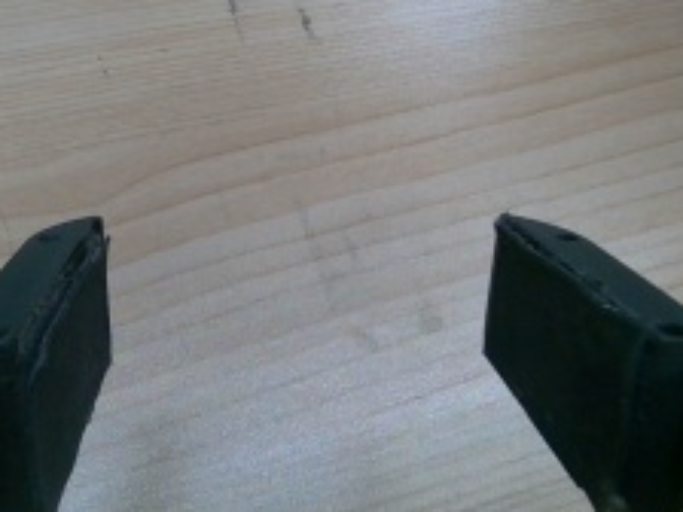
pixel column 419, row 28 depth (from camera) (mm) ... 205
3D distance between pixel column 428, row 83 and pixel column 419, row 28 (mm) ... 23
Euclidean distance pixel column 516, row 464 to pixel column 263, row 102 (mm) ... 109
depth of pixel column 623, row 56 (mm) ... 210
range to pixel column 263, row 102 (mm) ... 182
